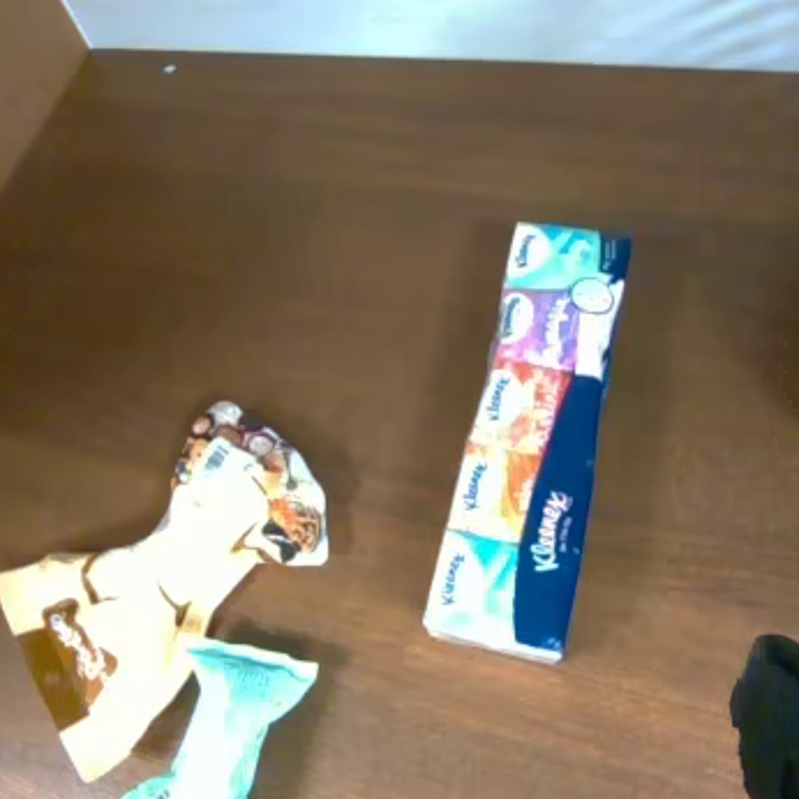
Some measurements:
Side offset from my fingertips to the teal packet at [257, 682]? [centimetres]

left by 6.5 cm

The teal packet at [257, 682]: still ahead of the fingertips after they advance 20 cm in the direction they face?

yes

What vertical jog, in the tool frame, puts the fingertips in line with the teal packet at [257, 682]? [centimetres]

down by 24.4 cm

